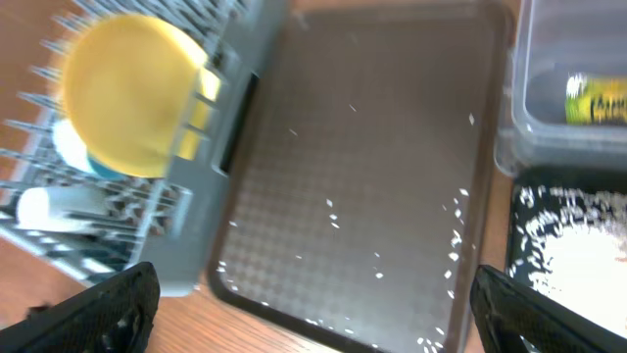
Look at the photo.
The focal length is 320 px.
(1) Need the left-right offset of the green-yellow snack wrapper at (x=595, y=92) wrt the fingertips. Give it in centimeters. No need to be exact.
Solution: right by 25 centimeters
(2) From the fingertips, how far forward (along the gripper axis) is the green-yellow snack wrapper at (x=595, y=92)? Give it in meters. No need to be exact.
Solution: 0.22 meters
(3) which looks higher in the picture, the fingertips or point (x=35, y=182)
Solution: point (x=35, y=182)
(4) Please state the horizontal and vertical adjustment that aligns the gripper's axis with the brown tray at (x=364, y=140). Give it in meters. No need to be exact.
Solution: right by 0.06 meters, then down by 0.05 meters
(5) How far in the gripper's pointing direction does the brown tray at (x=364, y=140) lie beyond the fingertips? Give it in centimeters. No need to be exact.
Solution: 28 centimeters
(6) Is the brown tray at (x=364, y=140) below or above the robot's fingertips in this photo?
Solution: above
